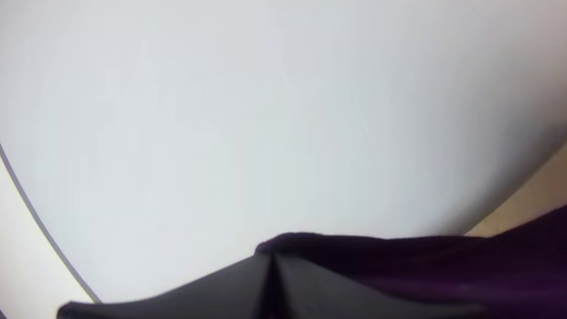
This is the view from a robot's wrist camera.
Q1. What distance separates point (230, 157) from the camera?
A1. 70.6 centimetres

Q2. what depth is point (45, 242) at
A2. 73.0 centimetres

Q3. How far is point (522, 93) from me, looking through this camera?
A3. 69.4 centimetres

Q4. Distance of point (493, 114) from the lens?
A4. 70.0 centimetres

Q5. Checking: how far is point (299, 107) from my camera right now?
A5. 69.2 centimetres

